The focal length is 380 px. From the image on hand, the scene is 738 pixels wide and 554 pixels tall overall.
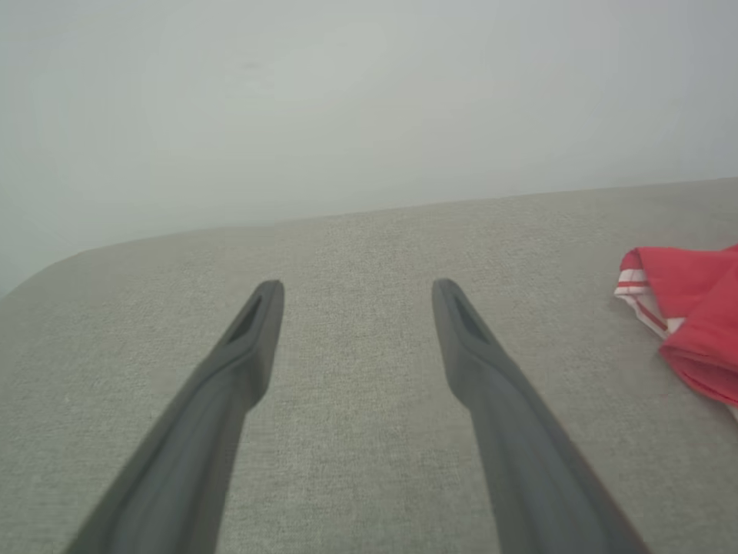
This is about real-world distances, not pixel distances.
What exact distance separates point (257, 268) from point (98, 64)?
0.41 m

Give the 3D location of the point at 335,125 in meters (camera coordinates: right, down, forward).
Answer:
(-0.050, -0.227, 0.551)

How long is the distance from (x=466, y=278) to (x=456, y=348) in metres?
0.23

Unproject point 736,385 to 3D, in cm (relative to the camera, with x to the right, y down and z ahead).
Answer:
(19.0, 5.7, 18.6)

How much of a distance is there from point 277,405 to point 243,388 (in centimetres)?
15.7

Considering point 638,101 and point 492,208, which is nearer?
point 492,208

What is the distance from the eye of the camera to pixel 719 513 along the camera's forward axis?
0.16 meters

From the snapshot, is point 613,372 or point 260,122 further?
point 260,122

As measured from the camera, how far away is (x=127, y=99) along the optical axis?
521 mm

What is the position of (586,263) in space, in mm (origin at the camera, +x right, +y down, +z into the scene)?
(179, -11, 305)

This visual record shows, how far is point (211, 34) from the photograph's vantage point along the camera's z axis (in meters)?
0.48

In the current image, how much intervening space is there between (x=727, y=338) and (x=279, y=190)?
0.56 metres

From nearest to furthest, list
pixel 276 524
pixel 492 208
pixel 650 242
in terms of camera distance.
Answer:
pixel 276 524, pixel 650 242, pixel 492 208

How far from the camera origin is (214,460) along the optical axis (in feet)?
0.21

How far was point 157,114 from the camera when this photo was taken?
1.752 feet

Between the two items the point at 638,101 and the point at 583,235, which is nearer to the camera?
the point at 583,235

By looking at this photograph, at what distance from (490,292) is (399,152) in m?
0.36

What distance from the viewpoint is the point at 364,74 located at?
51.4cm

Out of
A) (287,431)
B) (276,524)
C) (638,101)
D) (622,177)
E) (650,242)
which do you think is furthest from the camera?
(622,177)

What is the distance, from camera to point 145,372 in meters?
0.26

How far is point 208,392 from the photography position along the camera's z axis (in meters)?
0.07

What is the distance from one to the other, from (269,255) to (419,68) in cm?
34.8

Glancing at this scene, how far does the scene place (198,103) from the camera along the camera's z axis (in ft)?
1.73
